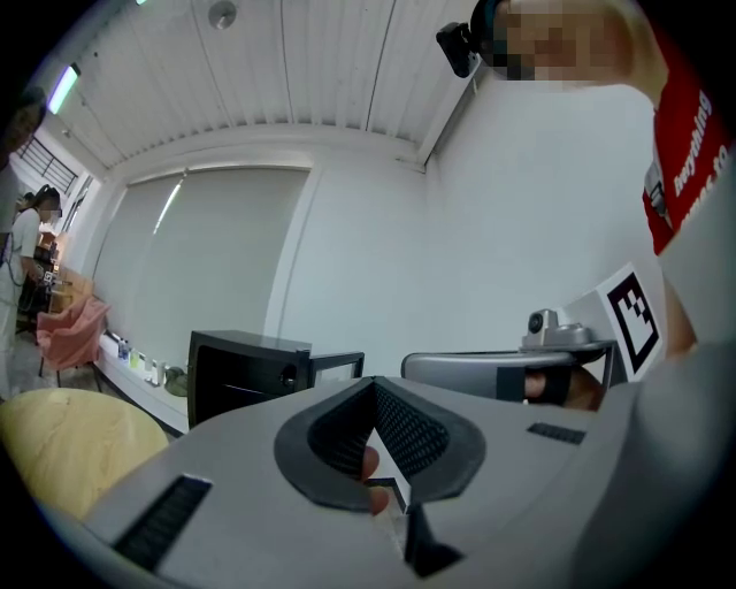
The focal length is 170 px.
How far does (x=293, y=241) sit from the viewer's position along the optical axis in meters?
1.104

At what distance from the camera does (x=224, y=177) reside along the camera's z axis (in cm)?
128.5

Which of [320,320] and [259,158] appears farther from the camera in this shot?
[259,158]

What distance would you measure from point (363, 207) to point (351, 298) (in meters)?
0.698

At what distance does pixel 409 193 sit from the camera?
4.367ft

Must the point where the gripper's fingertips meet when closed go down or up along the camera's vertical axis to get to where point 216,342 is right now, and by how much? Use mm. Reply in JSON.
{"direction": "down", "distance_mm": 96}

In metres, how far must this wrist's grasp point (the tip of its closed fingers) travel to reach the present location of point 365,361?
0.986

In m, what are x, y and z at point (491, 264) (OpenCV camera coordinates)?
(0.555, -0.125, 0.696)

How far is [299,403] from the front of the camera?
0.075 meters

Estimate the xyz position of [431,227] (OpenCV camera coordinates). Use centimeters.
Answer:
(45.7, -47.7, 120.7)

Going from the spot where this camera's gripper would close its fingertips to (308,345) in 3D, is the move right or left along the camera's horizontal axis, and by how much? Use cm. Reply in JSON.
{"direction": "left", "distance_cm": 29.7}

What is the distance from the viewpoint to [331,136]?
123.9cm

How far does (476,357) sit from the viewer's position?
0.302ft

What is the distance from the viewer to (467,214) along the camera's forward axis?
0.901m

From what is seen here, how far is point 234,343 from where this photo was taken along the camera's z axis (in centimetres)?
41.7

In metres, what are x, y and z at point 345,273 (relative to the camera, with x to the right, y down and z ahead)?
(-0.158, -0.117, 1.112)

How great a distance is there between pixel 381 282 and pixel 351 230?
0.424 metres

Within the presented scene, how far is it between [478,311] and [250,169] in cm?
226.4

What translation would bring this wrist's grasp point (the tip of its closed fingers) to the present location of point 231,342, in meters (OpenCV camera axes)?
(-0.408, 0.094, 0.305)

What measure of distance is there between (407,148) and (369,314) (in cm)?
155.7

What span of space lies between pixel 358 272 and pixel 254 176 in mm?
1463

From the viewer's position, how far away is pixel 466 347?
771 mm

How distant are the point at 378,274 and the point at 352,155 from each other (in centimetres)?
115.8

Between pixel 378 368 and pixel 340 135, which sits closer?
pixel 378 368
